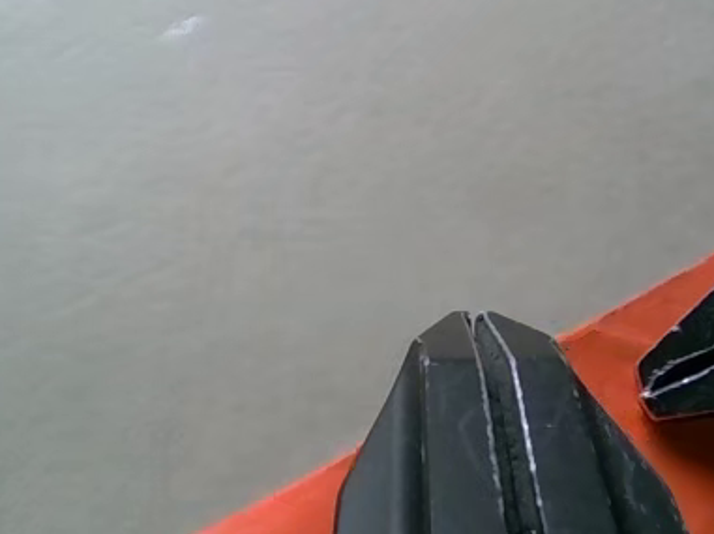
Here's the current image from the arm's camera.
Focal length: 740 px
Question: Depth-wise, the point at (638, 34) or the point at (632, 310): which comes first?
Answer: the point at (632, 310)

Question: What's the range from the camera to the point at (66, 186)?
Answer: roughly 4.7 inches

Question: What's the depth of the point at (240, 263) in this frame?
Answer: roughly 4.4 inches

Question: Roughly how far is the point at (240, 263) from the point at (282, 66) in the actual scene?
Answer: roughly 1.8 inches

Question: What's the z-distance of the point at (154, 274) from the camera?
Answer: roughly 4.3 inches

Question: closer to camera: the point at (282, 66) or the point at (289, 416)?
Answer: the point at (289, 416)

